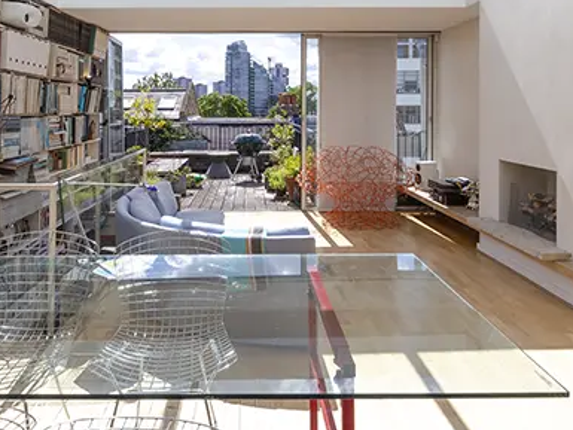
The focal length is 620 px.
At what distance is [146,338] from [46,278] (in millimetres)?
574

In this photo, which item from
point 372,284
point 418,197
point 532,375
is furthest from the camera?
point 418,197

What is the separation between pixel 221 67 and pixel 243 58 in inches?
17.7

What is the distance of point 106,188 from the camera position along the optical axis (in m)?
4.67

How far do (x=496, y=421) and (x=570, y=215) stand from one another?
2.19 m

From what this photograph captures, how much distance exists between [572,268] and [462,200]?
2735 mm

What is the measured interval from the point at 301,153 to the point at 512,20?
364 centimetres

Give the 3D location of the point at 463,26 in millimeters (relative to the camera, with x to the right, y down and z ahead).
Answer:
(2093, -2243, 7127)

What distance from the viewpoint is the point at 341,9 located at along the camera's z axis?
20.2ft

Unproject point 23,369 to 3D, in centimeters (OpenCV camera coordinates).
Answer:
(-76, 44, 184)

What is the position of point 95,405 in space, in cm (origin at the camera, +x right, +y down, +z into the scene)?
(-86, 85, 289)

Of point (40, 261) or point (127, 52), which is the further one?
point (127, 52)

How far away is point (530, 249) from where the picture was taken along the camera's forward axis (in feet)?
15.1

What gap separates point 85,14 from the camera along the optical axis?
244 inches

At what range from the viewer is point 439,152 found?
317 inches

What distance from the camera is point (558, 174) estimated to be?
4.54m

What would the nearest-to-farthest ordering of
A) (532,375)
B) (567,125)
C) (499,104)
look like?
(532,375), (567,125), (499,104)

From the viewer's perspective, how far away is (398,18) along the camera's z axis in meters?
6.70

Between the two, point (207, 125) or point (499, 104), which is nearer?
point (499, 104)

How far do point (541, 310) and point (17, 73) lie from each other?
13.8 ft

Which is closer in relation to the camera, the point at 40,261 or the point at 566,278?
the point at 40,261

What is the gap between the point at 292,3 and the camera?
6.00m

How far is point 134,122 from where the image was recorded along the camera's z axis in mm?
9361
